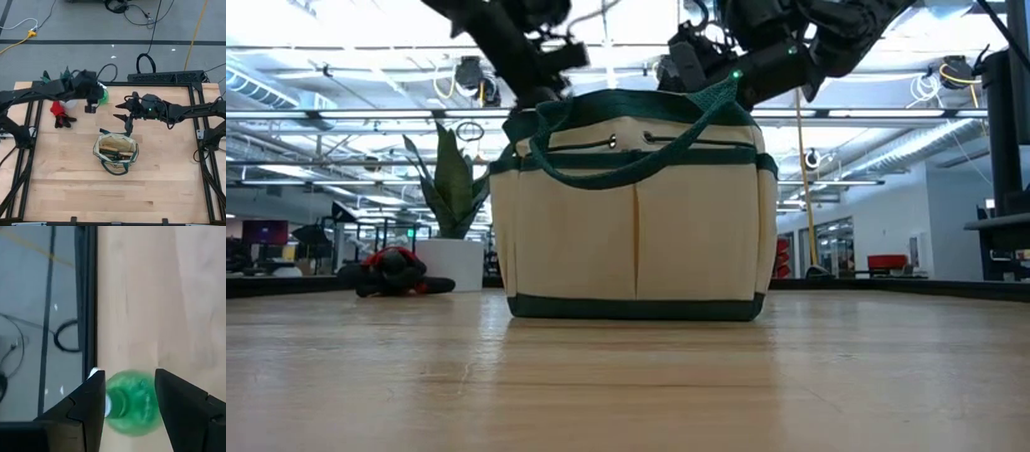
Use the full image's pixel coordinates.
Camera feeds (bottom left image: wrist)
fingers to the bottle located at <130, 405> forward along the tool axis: 10.4 centimetres.
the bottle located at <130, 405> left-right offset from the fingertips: 1.5 centimetres to the right.
